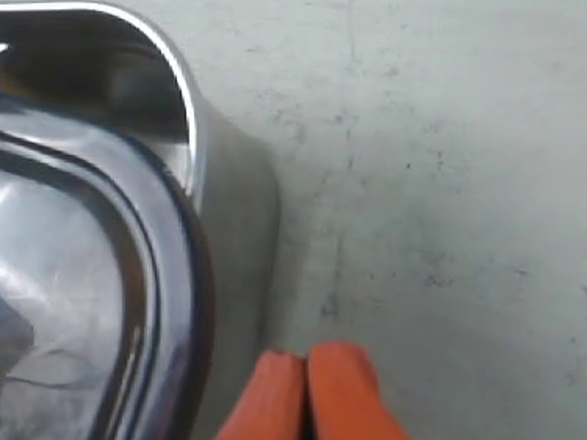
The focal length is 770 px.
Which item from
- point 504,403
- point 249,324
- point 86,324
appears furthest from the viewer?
point 249,324

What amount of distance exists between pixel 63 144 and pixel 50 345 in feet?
0.12

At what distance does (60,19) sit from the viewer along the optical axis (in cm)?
18.0

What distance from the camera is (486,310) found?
183mm

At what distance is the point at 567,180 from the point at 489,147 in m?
0.02

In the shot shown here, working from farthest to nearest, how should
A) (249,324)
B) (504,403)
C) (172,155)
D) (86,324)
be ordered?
1. (172,155)
2. (249,324)
3. (504,403)
4. (86,324)

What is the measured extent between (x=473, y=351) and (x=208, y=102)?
103mm

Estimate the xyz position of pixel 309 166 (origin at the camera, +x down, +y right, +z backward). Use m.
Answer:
(-0.014, 0.004, -0.209)

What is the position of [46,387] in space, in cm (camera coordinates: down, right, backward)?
(2.9, -4.3, -13.7)

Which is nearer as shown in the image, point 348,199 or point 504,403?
point 504,403

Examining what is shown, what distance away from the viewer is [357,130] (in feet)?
0.67

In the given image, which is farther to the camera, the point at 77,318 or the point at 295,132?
the point at 295,132

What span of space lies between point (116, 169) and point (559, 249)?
0.335ft

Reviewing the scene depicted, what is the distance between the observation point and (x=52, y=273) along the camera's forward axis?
141 millimetres

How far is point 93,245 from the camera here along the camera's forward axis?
13.8 centimetres

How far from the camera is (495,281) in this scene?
0.600ft

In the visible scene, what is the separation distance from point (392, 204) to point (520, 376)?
5.2 cm

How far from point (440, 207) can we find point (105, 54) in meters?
0.09

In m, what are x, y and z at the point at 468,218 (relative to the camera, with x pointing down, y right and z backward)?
(0.000, 0.043, -0.188)

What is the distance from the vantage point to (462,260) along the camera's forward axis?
0.19 m

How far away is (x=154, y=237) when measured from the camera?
13.3 cm

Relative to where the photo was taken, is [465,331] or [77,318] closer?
[77,318]

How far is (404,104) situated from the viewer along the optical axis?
20.0 cm
